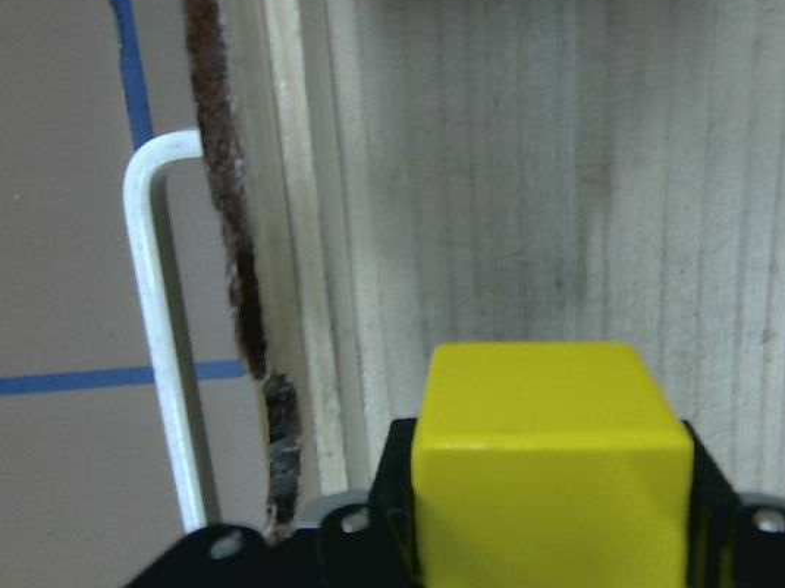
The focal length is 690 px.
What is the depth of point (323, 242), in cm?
19.2
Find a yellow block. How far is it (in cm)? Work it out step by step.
Pixel: (552, 452)
Opposite edges: (413, 465), (691, 465)
Apparent span = 691 - 413 = 278 px
Real span ~ 4.9 cm
Depth = focal length * real span / apparent span = 690 * 4.9 / 278 = 12.2 cm
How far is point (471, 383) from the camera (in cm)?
13.8
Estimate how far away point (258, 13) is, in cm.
16.5
